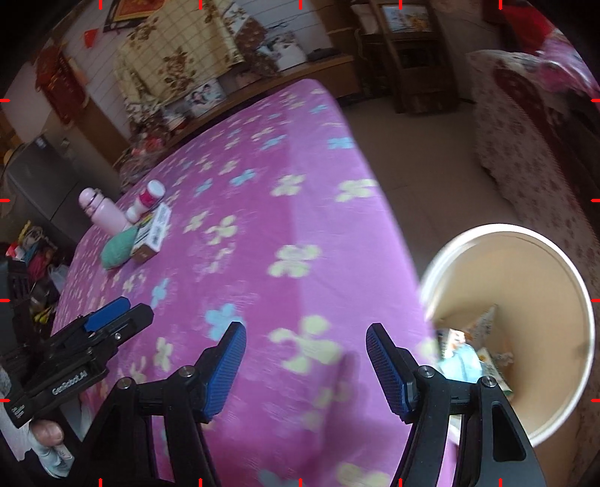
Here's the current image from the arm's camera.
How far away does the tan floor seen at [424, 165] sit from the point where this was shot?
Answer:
~0.781 metres
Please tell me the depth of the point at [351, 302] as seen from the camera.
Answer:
~0.155 metres
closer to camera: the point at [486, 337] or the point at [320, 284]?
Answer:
The point at [320, 284]
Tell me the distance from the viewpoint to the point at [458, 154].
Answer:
~0.739 metres
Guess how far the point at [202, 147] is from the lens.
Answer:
~0.524 metres
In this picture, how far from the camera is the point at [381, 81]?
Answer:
~1.156 metres
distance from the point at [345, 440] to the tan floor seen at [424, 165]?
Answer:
~0.962 metres
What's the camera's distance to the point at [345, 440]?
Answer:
~0.107 metres
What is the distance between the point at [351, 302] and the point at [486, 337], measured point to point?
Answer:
~0.379 metres
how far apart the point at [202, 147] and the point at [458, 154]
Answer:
~0.971 metres
